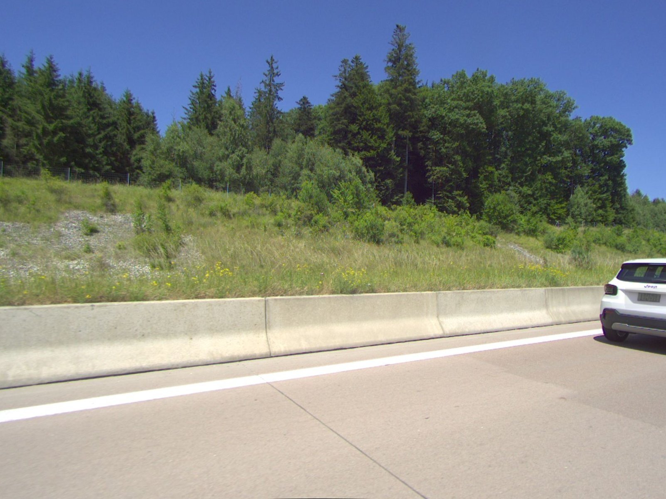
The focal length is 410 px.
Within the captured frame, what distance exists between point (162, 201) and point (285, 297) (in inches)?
1150

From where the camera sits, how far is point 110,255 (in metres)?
27.4

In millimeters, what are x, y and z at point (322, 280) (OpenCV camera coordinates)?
(-183, 512, 7045)

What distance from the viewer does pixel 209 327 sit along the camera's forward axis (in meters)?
5.57

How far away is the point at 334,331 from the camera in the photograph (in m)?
6.57

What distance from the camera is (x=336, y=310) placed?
21.9 feet

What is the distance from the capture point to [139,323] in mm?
5145

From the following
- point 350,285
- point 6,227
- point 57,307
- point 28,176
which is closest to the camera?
point 57,307

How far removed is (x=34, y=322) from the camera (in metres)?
4.56

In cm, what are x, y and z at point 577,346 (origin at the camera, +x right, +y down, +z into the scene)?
(401, 154, 684)

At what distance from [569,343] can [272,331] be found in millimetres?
5039

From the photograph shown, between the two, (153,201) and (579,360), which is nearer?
(579,360)

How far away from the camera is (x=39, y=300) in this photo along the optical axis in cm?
478

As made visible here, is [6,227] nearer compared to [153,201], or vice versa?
[6,227]

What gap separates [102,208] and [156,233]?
24.9ft

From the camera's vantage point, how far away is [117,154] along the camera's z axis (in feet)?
195

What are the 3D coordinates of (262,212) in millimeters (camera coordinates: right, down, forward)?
(-7204, -3642, 41519)

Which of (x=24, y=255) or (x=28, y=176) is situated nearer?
(x=24, y=255)

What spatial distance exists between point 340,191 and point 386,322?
40.0m

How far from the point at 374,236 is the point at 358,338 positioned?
3654 cm

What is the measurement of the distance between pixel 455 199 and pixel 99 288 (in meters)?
70.5

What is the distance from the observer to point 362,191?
48155 mm

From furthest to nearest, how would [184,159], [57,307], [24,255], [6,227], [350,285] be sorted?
[184,159], [6,227], [24,255], [350,285], [57,307]
